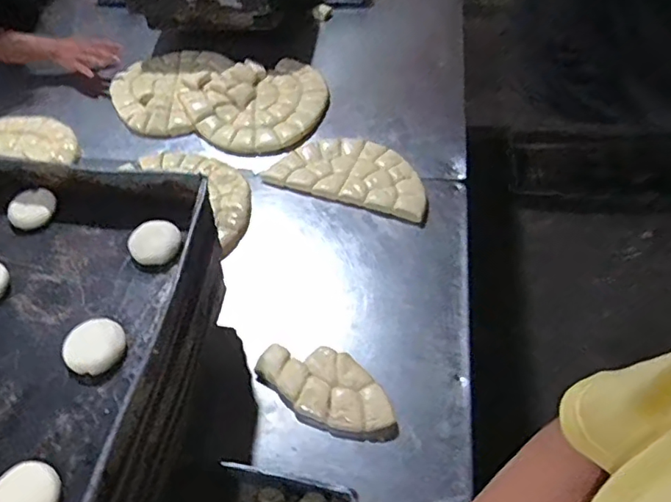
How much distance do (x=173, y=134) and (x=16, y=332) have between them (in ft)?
2.089

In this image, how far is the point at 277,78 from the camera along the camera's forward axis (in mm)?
1227

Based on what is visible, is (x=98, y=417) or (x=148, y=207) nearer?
(x=98, y=417)

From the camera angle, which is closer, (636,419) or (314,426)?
(636,419)

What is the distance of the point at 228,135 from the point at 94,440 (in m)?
0.713

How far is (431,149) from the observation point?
3.565ft

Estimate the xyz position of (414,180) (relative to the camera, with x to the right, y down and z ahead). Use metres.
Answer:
(0.139, -0.127, 1.002)

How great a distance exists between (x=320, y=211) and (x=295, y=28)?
0.629m

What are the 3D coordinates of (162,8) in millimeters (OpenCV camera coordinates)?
(-393, -548, 1198)

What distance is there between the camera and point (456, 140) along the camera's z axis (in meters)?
1.126

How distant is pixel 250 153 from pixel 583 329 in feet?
4.004

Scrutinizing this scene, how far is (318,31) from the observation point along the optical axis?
1401mm

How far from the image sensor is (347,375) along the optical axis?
2.550 ft

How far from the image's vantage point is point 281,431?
74.4cm

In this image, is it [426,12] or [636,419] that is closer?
[636,419]

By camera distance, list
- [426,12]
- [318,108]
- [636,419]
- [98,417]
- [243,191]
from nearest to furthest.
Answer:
[636,419] < [98,417] < [243,191] < [318,108] < [426,12]

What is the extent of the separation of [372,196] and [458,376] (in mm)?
357

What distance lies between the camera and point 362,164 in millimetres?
1032

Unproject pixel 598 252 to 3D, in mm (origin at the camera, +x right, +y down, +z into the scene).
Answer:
(807, 5, 1786)

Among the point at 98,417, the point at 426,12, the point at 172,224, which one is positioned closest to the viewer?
the point at 98,417

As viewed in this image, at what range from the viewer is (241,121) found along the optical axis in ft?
3.728

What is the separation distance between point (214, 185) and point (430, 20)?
2.560 feet

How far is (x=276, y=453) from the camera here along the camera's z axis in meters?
0.725
